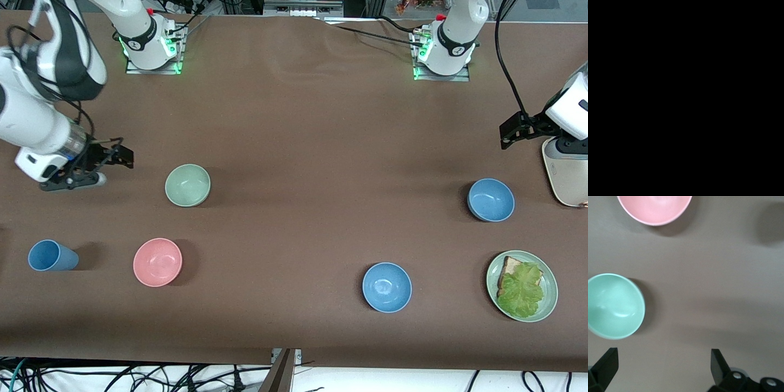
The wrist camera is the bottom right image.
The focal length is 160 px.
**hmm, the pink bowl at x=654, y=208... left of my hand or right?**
Left

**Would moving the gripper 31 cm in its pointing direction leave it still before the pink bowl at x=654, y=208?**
No

